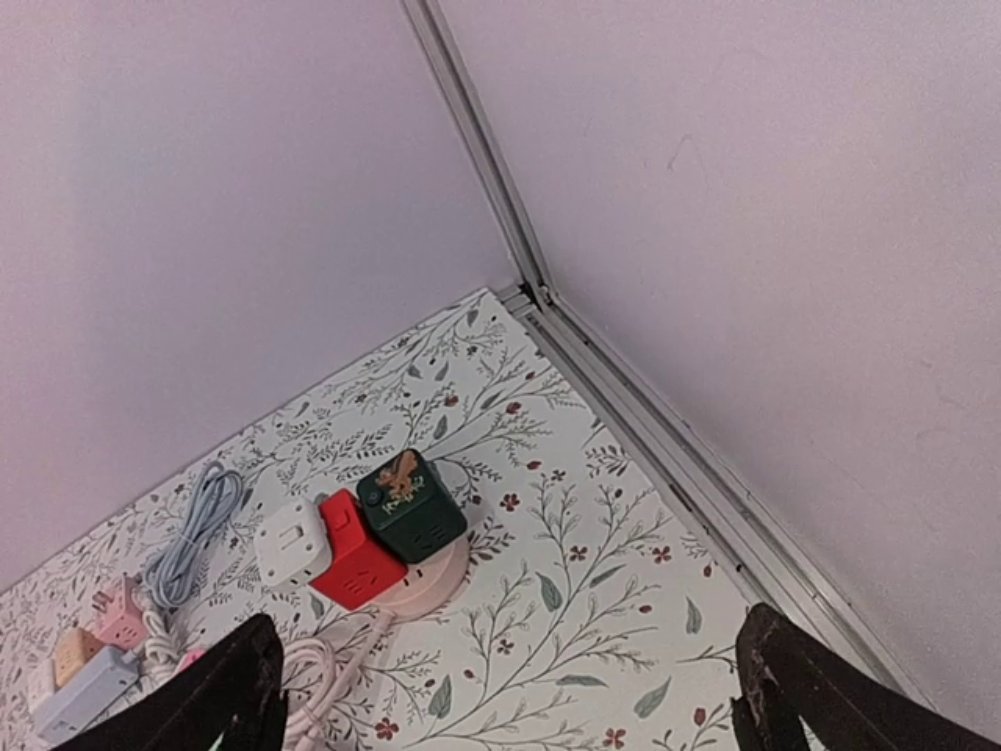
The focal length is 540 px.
Side to side, the width of the dark green cube at pixel column 415, row 517 is about 6.0 centimetres.
By my estimate, the power strip at pixel column 110, row 673 is 38.0 centimetres from the camera.
In camera coordinates, the white plug at pixel column 293, row 551 has a depth of 33.6 centimetres.
The dark green cube at pixel column 415, row 517 is at a depth of 35.5 centimetres.
Straight-line distance, the white plug at pixel column 293, row 551 to the power strip at pixel column 110, row 673: 31.7 centimetres.
